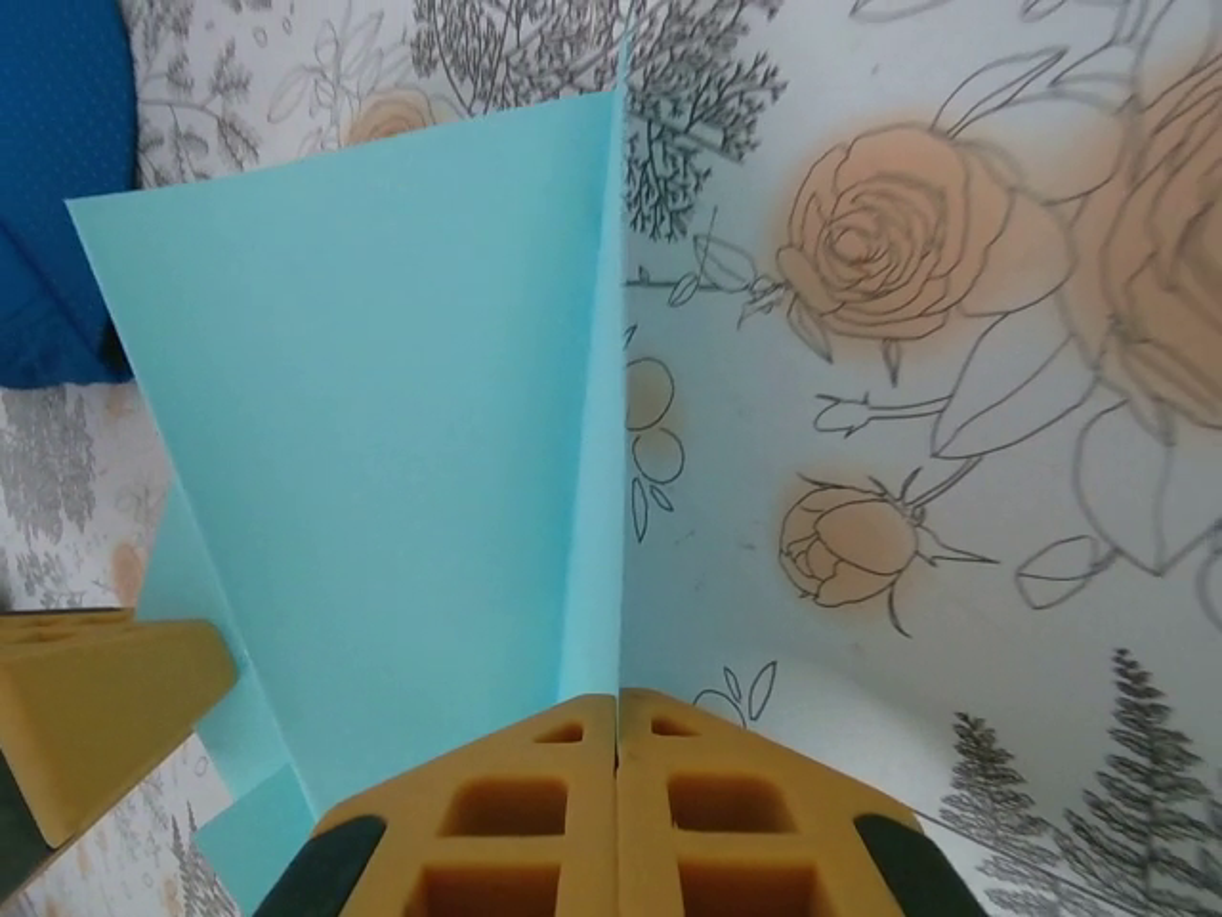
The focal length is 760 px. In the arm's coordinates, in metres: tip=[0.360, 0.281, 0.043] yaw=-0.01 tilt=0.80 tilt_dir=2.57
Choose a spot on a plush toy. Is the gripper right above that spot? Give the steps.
Plush toy: pixel (65, 58)
Where the gripper would land: (730, 674)
Gap right in the image ≈ -0.228 m
Gap up in the image ≈ 0.150 m
Image right, in the arm's axes = (cos(yaw), sin(yaw)) = (cos(-0.01), sin(-0.01)) = (1.000, -0.010)
Image up, in the arm's axes = (-sin(yaw), cos(yaw)) = (0.010, 1.000)
Move = gap right · image right + gap up · image up = -0.228 · (1.000, -0.010) + 0.150 · (0.010, 1.000) = (-0.227, 0.152) m
New position = tip + move = (0.360, 0.281) + (-0.227, 0.152) = (0.133, 0.433) m
Distance to move = √((-0.227)² + 0.152²) = 0.273 m
Lined up (within 0.02 m)? 0.273 ≥ 0.02, so no
